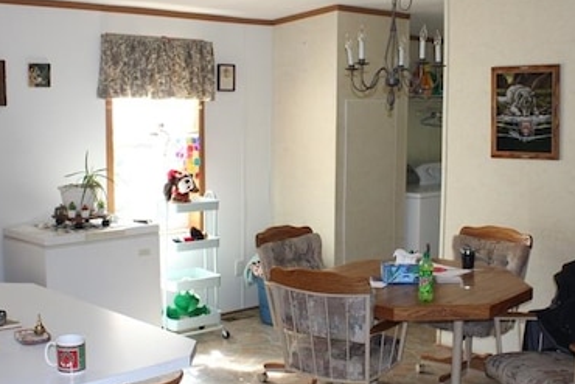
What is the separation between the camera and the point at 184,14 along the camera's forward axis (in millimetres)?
5874

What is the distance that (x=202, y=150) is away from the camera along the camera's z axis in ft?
19.9

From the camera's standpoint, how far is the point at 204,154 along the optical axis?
239 inches

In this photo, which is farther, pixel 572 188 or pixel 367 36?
pixel 367 36

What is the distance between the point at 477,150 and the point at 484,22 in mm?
783

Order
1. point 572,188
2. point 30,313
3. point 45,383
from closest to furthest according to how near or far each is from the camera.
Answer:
point 45,383, point 30,313, point 572,188

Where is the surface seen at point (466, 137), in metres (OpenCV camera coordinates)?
(1.14, -0.35, 4.93)

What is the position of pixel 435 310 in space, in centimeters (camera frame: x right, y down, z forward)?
(66, 52, 343)

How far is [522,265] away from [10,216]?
3.27 m

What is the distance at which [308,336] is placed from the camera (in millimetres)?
3649

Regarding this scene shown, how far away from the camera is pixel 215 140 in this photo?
614cm

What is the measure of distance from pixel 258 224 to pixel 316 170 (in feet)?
2.56

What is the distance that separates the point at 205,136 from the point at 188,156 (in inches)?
8.5

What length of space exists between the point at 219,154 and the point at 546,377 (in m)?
3.45

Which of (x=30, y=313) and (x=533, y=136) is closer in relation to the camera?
(x=30, y=313)

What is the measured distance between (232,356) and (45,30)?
2.52m

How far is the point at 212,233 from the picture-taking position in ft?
19.8

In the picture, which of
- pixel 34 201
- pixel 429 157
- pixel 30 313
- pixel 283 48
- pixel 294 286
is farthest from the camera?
pixel 429 157

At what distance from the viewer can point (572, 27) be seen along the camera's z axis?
4.29m

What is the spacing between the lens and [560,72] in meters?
4.36

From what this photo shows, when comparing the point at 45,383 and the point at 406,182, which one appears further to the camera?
the point at 406,182

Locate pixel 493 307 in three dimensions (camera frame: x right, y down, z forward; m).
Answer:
(0.92, 0.51, 3.44)

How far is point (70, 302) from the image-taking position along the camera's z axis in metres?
3.07
